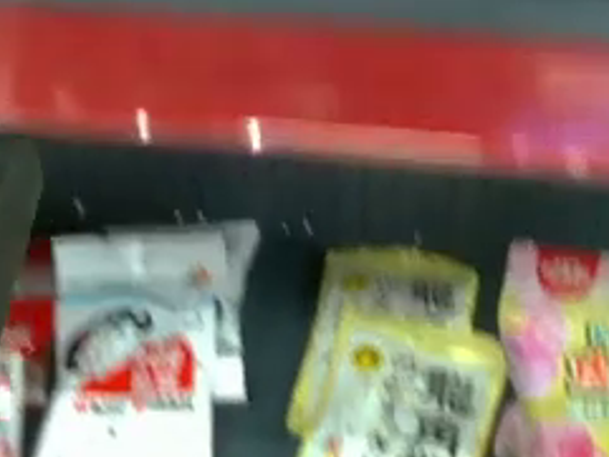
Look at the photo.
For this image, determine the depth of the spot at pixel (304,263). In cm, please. The spot at pixel (304,263) sits about 75.7 cm away.
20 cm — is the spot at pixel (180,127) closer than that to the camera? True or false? False
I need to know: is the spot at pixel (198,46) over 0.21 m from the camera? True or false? True
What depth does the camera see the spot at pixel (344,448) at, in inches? 23.9 in from the camera.
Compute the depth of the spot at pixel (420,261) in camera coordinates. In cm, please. 75.4 cm from the camera.
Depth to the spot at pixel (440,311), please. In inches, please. I'd say 27.8 in.
